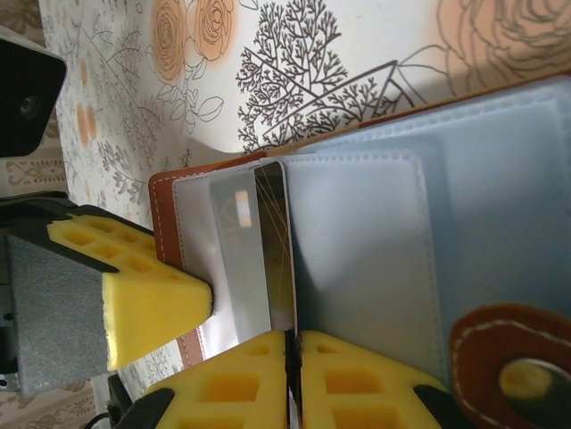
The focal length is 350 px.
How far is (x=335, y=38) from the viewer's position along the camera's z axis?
84mm

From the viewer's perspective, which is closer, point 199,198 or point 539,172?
point 539,172

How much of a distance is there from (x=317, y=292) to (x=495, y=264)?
0.042 metres

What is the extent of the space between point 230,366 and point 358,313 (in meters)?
0.030

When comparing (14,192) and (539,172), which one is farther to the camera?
(14,192)

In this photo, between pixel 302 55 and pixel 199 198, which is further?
pixel 199 198

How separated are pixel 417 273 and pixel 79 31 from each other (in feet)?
1.041

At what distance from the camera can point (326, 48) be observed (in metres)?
0.086

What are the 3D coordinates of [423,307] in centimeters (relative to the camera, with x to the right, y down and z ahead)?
(2.6, 1.8, 6.7)

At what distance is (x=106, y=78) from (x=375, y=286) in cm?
24.2

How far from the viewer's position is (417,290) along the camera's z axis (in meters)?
0.067

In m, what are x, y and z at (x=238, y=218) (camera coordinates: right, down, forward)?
(-0.016, 0.001, 0.113)

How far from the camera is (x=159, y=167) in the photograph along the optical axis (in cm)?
18.8

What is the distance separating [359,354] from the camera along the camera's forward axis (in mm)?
75

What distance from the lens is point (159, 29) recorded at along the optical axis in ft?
0.520

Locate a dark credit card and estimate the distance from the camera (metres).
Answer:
[275, 239], 0.097 metres

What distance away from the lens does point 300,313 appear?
0.307 ft

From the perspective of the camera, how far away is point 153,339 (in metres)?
0.123
